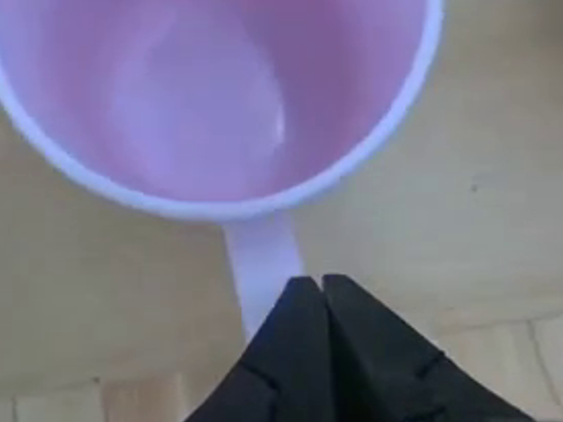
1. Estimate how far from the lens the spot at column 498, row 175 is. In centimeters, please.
approx. 21.3 cm
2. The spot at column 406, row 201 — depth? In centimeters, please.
approx. 21.0 cm
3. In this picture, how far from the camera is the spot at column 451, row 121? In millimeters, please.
approx. 213 mm
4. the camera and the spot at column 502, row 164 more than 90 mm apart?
yep
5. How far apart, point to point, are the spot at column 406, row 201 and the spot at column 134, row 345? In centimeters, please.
approx. 9.5 cm
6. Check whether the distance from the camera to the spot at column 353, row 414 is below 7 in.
yep
